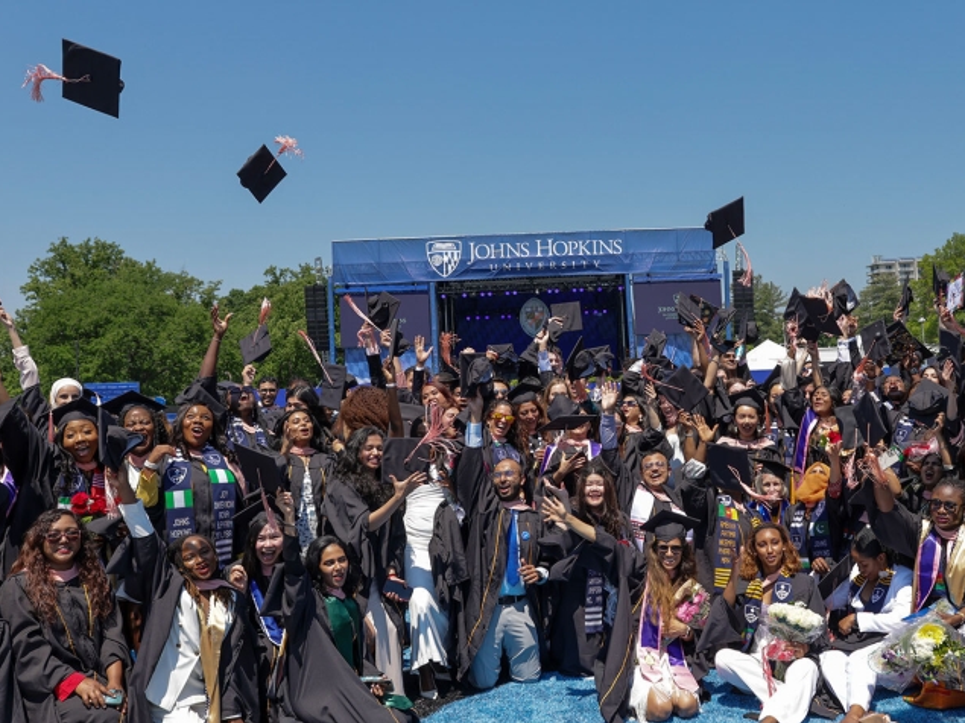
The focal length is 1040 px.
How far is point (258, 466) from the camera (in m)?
6.020
